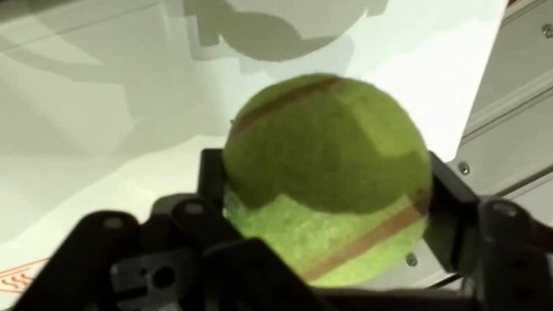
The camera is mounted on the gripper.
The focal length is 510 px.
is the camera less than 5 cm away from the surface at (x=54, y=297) No.
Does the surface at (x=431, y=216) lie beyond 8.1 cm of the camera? Yes.
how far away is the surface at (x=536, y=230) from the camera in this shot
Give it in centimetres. Approximately 13.0 cm.
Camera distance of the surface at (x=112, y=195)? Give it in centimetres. Approximately 27.0 cm.
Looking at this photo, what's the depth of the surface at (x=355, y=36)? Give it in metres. Approximately 0.238 m.
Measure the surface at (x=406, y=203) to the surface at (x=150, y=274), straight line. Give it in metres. Approximately 0.068 m.
